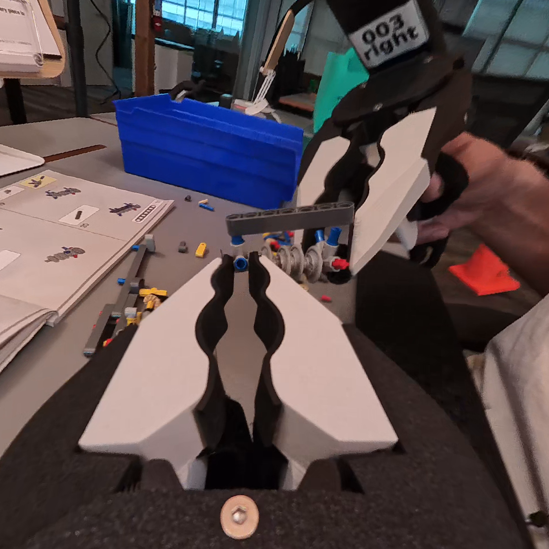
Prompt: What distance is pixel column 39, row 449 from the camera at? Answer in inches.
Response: Roughly 2.2 inches.

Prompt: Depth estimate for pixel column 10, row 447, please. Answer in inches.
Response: About 2.2 inches from the camera.

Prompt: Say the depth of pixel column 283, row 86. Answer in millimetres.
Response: I'd estimate 3961 millimetres.

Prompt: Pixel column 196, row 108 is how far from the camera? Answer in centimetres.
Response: Its depth is about 64.2 centimetres.

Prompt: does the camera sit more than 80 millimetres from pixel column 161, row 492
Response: no

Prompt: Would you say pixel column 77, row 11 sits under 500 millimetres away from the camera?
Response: no

